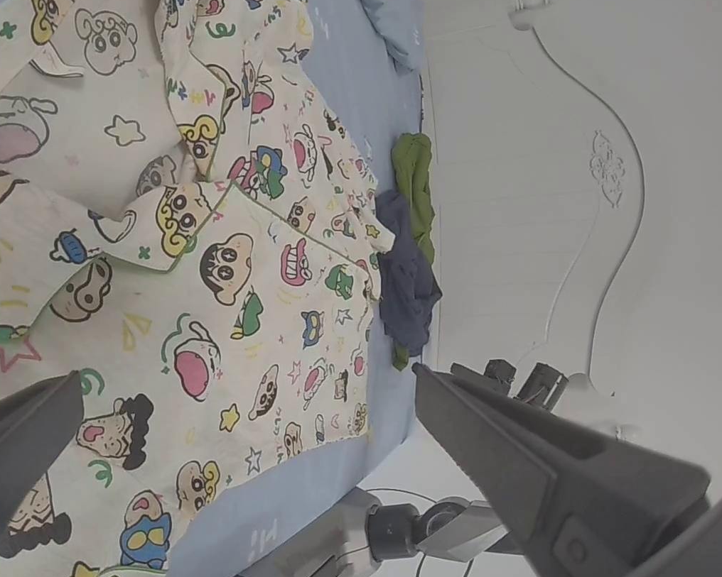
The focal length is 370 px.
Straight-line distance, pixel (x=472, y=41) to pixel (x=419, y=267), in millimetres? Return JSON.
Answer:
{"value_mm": 970}
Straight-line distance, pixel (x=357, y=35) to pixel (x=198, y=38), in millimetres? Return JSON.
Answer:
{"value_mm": 506}
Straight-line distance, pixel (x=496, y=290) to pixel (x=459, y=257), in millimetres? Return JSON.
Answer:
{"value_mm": 137}
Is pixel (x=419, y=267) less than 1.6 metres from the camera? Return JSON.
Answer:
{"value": true}
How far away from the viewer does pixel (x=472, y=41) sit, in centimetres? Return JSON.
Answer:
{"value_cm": 116.2}
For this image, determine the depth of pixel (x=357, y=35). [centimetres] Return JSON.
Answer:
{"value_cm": 58.5}
